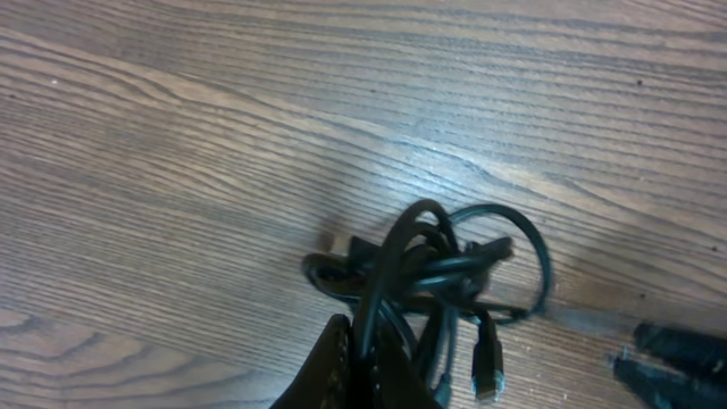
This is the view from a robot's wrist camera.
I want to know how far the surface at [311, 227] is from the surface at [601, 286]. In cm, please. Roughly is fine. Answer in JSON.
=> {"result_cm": 19}
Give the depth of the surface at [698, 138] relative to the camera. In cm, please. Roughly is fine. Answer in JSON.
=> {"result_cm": 23}
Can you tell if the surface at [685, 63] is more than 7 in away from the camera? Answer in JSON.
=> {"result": true}
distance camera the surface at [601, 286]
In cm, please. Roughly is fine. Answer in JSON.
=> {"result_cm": 23}
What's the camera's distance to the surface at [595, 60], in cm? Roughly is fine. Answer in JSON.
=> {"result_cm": 23}
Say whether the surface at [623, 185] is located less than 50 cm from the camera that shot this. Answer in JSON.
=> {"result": true}
